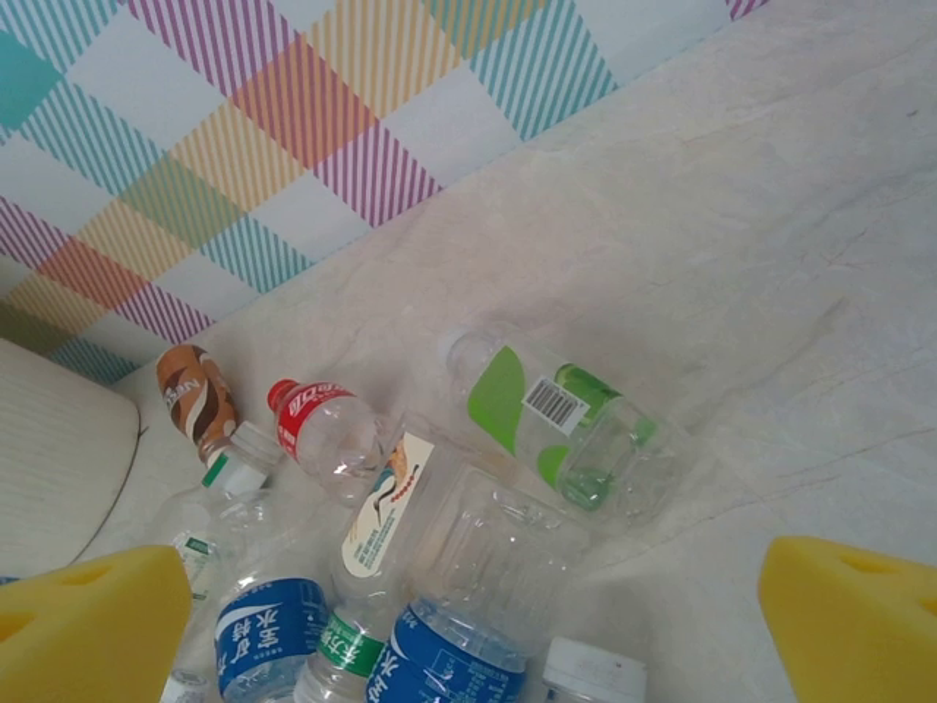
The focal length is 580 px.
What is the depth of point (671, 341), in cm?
31.4
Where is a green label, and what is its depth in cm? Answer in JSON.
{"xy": [346, 648], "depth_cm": 29.1}
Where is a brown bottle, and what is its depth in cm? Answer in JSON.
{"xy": [196, 394], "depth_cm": 51.5}
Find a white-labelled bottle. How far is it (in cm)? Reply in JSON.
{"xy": [558, 418], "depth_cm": 26.4}
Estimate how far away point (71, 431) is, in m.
0.590
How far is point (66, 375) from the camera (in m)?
0.642
